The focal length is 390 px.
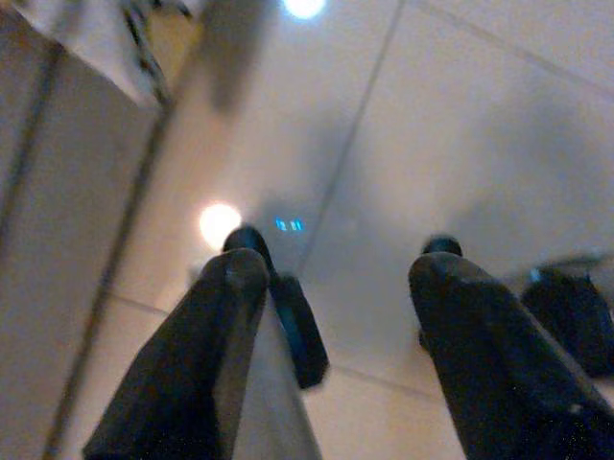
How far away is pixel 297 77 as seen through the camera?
1.869ft

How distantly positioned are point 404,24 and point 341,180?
0.811ft

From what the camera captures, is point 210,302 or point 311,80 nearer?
point 210,302

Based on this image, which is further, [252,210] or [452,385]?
[252,210]

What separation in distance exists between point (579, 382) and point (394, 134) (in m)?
0.57

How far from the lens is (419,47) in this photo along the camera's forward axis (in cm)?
58.0

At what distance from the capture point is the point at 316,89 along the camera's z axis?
0.57 metres

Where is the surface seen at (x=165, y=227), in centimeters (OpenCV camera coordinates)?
(-21.0, -0.6, 57.1)

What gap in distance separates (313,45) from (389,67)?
0.388ft

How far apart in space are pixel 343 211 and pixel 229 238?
17.6 cm

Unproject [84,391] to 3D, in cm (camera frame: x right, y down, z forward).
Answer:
(-33.0, 23.5, 57.4)

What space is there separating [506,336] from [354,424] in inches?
25.57

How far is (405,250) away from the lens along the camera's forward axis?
2.009ft

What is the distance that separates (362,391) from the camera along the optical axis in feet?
2.08

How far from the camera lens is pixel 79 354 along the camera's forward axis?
56.9 centimetres

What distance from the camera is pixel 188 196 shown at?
570mm

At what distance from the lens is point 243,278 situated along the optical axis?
0.08 metres

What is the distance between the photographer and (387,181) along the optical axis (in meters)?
0.60

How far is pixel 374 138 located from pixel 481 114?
0.17 metres

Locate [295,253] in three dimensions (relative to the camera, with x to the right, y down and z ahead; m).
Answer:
(-0.021, 0.034, 0.600)

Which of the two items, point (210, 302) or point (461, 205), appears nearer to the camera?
point (210, 302)
